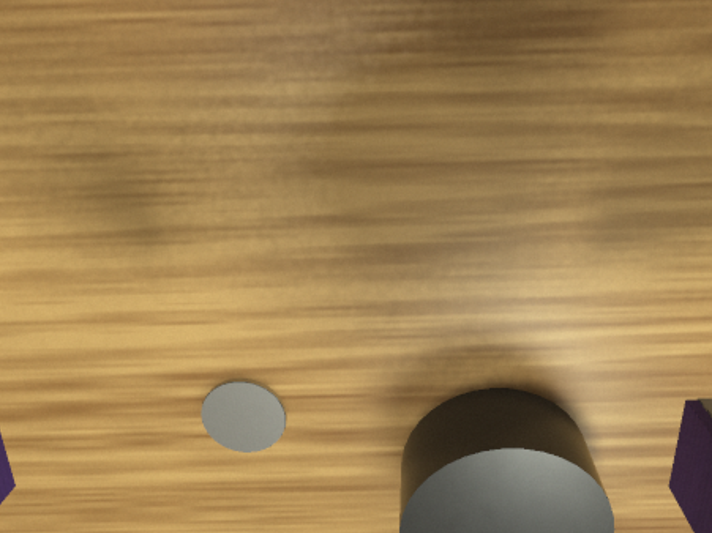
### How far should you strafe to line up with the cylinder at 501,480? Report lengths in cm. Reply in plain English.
Roughly 3.3 centimeters right.

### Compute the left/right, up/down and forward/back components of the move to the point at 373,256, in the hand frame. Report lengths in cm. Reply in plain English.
About 0.1 centimeters right, 0.3 centimeters up and 7.4 centimeters forward.

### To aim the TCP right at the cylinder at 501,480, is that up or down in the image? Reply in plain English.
Down, in the image.

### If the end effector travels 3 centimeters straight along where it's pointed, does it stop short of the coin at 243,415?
yes

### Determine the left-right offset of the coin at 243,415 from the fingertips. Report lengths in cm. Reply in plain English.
3.7 centimeters left, approximately.

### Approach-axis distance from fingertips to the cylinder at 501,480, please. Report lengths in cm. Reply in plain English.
About 4.7 centimeters along the axis.

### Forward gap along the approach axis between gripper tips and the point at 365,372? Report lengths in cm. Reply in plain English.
7.4 centimeters along the approach axis.

